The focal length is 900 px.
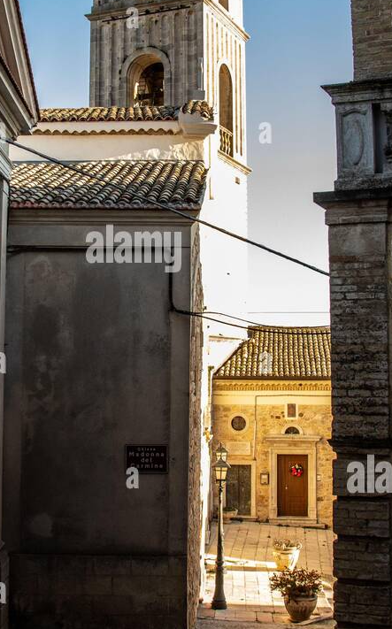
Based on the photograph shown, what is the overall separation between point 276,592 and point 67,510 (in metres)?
6.69

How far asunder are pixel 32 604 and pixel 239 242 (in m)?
20.2

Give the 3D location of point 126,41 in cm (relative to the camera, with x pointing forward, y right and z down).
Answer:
(3382, -265, -1036)

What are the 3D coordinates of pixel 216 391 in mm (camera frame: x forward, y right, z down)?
(27415, 598, 2314)

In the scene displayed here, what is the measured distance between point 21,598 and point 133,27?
25962 millimetres

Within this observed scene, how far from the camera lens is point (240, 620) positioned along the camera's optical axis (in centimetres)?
1511

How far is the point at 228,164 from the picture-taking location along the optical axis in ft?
98.4

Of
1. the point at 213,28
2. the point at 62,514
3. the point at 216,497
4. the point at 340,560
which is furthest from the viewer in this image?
the point at 213,28

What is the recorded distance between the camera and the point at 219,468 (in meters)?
17.2

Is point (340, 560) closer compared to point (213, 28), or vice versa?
point (340, 560)

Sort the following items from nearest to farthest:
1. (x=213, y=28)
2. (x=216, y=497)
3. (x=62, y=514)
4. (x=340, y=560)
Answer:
(x=340, y=560)
(x=62, y=514)
(x=216, y=497)
(x=213, y=28)

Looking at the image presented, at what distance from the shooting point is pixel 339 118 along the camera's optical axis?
7.67 m

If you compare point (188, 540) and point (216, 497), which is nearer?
point (188, 540)

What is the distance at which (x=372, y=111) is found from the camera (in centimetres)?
762

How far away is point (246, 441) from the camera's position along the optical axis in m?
27.3

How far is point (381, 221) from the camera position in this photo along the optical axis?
7480 millimetres

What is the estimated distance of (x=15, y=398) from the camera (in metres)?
12.6

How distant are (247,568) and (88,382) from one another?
929 cm

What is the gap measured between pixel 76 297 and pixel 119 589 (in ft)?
13.3

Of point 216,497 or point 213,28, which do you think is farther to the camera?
point 213,28

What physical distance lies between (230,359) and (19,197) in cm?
1607

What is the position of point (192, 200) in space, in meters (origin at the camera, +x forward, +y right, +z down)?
(12.89, -0.05, -1.63)

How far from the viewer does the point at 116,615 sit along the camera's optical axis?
12351 mm
